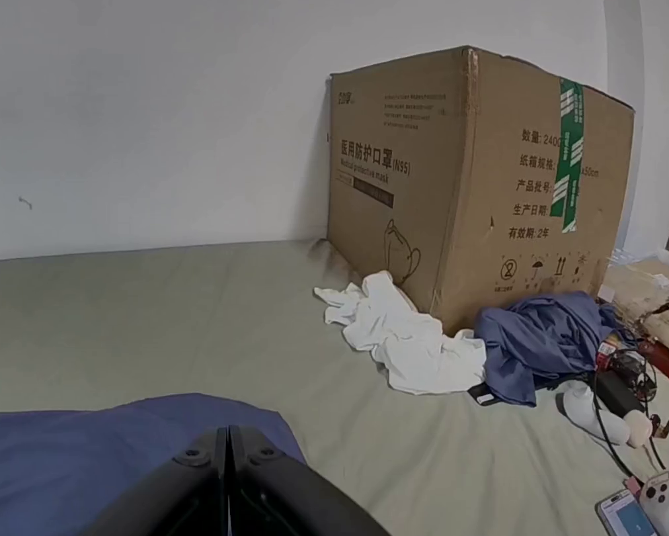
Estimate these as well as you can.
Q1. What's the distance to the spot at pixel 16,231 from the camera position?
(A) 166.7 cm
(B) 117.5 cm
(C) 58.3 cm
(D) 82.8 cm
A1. D

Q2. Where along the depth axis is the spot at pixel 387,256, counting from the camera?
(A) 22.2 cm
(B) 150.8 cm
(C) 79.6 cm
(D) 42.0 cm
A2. C

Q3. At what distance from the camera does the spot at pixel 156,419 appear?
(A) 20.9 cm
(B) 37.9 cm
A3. B

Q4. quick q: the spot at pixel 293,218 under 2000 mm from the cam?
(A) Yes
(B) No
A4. A

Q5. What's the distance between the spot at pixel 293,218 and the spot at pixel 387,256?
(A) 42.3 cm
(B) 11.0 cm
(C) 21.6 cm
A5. A

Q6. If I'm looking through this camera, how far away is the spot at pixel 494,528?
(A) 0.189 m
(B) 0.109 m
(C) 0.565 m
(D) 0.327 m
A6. D

